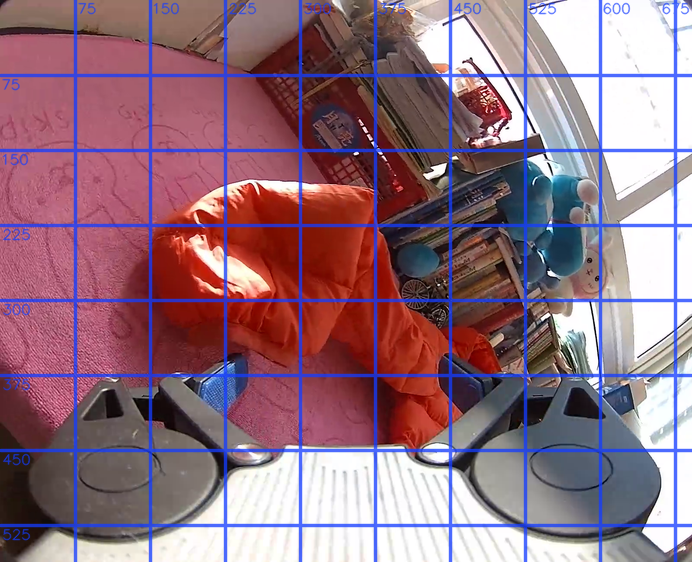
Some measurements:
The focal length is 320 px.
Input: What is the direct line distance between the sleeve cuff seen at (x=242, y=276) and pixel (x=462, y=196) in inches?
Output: about 20.2 in
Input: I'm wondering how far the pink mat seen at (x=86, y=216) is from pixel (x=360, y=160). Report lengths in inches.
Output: about 18.5 in
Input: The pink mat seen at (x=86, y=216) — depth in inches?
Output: about 4.8 in
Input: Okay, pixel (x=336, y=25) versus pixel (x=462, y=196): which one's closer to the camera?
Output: pixel (x=336, y=25)
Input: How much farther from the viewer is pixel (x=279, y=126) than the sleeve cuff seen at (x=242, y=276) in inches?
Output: about 12.4 in
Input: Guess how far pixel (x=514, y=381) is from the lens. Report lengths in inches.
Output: about 3.5 in
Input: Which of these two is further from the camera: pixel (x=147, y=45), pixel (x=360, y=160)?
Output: pixel (x=360, y=160)
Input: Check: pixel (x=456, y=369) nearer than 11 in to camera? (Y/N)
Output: Y
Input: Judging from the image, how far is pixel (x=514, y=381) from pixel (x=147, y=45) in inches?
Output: about 15.4 in
